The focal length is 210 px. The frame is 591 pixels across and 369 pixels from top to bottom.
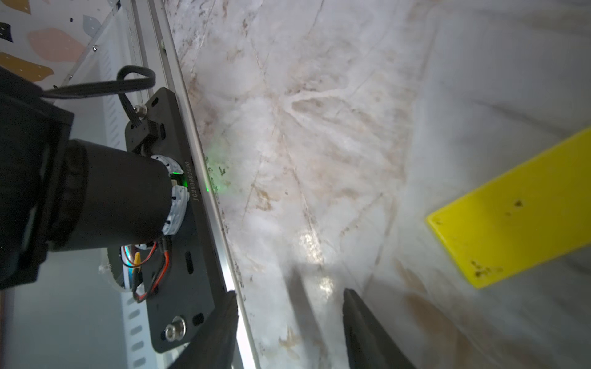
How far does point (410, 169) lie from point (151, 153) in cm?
19.7

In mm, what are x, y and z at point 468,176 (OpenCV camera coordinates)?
(80, -3, 93)

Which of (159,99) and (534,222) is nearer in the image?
(534,222)

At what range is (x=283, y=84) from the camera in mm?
146

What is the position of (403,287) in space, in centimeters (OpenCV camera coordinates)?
(5.3, 4.6, 9.8)

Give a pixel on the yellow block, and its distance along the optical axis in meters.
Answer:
[511, 217], 0.076 meters

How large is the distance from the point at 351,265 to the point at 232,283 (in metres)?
0.081

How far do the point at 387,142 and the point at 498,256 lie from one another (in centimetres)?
6.2

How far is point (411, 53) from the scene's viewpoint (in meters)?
0.111

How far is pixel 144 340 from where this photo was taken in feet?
0.547

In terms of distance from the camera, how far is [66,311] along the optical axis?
9.01 inches

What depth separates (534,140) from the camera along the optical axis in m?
0.085

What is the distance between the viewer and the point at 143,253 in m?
0.167

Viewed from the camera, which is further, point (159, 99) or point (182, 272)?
point (159, 99)

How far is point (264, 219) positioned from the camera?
136 mm

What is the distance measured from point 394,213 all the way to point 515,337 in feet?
0.194

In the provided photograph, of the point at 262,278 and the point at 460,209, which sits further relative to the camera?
the point at 262,278

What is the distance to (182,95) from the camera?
19.4 cm
